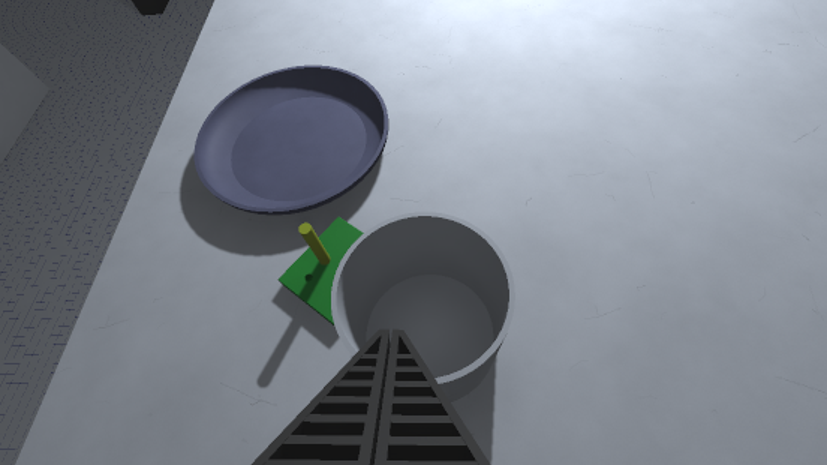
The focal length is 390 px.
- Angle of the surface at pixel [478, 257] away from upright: 0 degrees
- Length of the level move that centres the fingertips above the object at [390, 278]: 33 mm
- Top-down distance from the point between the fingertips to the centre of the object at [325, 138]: 229 mm
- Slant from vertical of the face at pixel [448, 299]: 90 degrees
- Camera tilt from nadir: 31 degrees
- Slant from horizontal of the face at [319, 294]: 0 degrees
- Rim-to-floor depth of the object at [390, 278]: 78 mm
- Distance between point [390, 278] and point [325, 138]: 160 mm
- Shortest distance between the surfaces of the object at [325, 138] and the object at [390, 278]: 79 mm
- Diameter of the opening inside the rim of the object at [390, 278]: 85 mm
